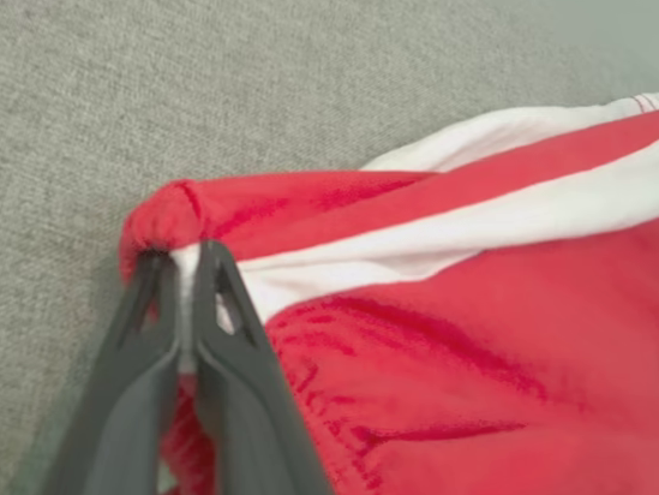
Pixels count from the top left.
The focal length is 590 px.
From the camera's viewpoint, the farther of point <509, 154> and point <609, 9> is point <609, 9>.
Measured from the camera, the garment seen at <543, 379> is 17.7 cm away.
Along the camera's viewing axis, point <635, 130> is 22.6 cm out.
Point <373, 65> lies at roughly 19.4 cm from the camera.
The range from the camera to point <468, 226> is 16.8 cm.
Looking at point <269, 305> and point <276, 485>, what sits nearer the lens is point <276, 485>.
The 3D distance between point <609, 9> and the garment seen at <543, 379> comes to 71.0 cm.
